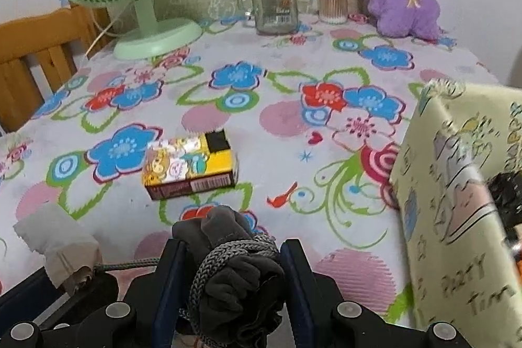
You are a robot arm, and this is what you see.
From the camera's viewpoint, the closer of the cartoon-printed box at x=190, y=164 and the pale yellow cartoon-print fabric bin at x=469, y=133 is the pale yellow cartoon-print fabric bin.
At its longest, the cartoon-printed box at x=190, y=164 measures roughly 7.6cm.
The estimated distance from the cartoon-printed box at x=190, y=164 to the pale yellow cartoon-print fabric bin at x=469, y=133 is 20.8cm.
